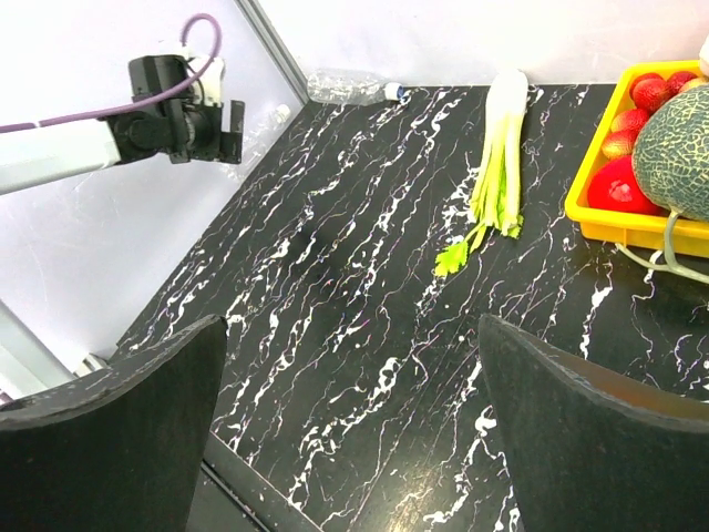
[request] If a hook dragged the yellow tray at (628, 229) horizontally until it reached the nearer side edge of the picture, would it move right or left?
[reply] right
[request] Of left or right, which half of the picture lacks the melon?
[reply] left
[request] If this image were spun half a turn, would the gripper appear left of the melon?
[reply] no
